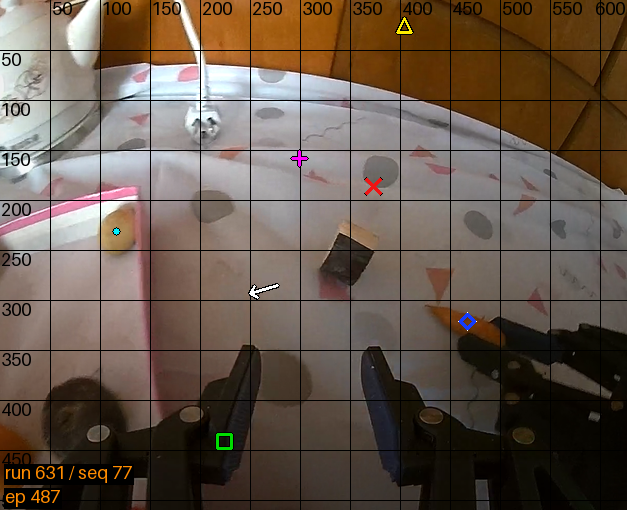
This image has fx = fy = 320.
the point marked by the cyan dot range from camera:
16.0 centimeters
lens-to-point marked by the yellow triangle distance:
28.7 centimeters
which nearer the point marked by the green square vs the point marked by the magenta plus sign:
the point marked by the green square
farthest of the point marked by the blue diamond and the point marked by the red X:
the point marked by the red X
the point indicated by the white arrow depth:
17.1 centimeters
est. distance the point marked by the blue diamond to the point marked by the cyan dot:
21.8 centimeters
